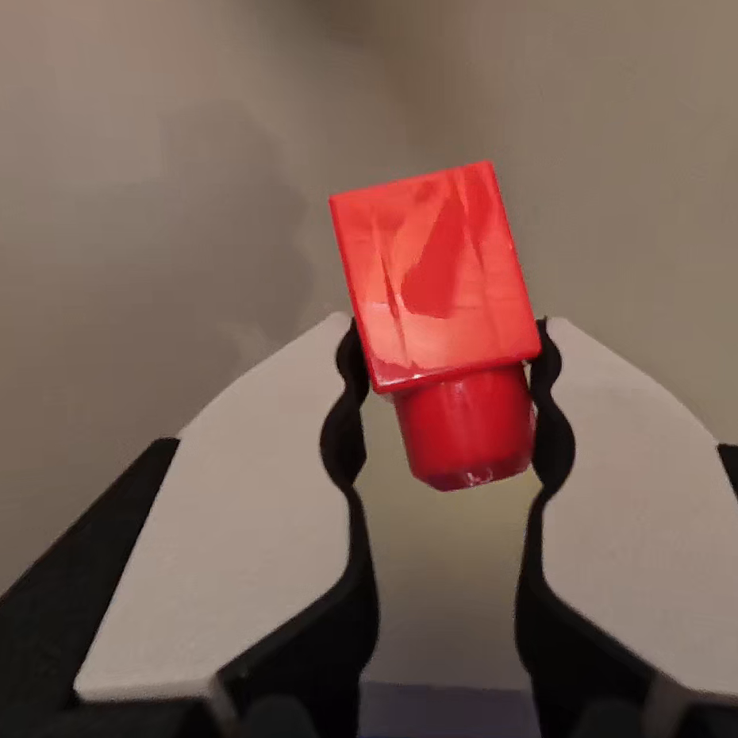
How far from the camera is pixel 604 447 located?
88mm

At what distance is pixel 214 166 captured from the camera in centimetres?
27.8

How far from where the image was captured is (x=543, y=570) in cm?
7.1

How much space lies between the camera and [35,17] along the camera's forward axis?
26.4 centimetres

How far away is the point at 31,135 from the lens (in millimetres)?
269

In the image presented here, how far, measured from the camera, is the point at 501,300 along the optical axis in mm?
113

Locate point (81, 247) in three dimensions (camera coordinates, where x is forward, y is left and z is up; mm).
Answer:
(277, 113, 49)

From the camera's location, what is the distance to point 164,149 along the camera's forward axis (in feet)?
0.901

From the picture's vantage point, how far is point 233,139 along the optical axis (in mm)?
277

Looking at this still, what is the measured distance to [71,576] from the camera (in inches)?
3.04
